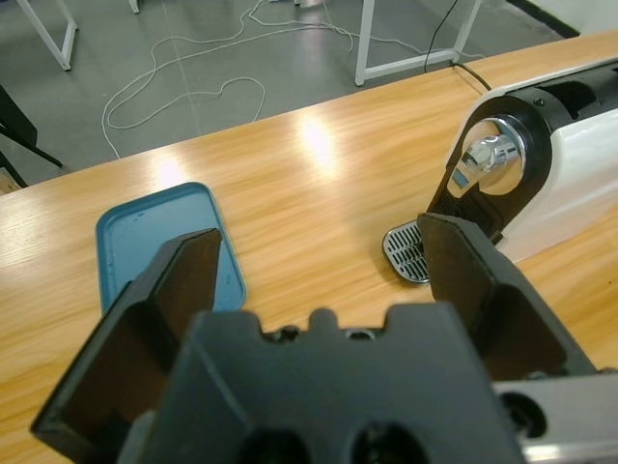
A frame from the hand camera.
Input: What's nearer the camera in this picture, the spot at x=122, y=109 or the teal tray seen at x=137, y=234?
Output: The teal tray seen at x=137, y=234.
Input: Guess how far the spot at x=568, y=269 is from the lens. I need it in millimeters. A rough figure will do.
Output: 375 mm.
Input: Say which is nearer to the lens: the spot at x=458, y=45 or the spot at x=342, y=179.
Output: The spot at x=342, y=179.
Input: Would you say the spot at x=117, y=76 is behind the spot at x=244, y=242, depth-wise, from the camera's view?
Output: Yes.
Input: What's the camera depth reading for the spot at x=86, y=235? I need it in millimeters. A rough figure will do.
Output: 420 mm.
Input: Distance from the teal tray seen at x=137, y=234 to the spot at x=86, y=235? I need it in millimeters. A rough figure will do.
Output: 78 mm.
